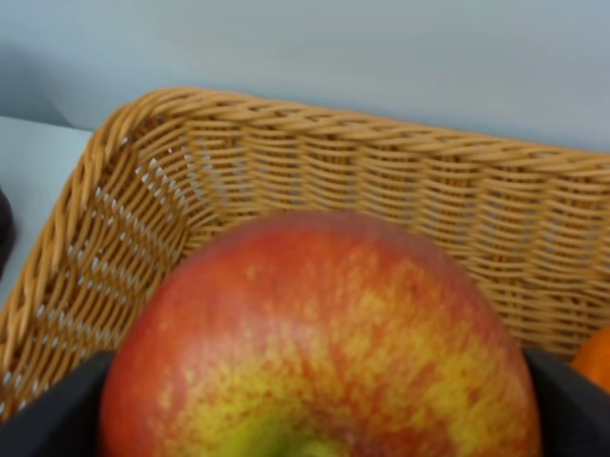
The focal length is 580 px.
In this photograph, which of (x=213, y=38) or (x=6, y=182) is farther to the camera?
(x=6, y=182)

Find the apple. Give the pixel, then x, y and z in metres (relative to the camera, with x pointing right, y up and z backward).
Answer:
(319,342), at (0.001, -0.015, -0.076)

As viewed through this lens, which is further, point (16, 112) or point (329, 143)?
point (16, 112)

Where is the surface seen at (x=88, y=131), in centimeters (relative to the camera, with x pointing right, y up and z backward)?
(-12.5, 5.6, -33.4)

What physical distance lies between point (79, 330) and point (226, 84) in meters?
0.13

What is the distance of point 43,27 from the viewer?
0.892 feet

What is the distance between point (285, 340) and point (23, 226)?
0.888 feet

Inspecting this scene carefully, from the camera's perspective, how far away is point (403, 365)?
0.253 ft

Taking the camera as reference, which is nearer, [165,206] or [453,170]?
[453,170]

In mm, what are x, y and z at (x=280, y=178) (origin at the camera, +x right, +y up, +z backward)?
(-12, 23, -256)

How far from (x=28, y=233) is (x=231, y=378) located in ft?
0.86

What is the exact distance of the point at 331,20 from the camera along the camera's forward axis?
0.748ft

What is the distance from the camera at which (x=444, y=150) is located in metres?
0.22

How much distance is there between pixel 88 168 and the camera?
22.8 centimetres

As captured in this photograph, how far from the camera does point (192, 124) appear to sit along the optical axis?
0.816 ft

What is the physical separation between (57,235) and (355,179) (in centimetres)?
11.9

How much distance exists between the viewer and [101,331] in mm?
235

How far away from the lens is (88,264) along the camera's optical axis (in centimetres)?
22.7
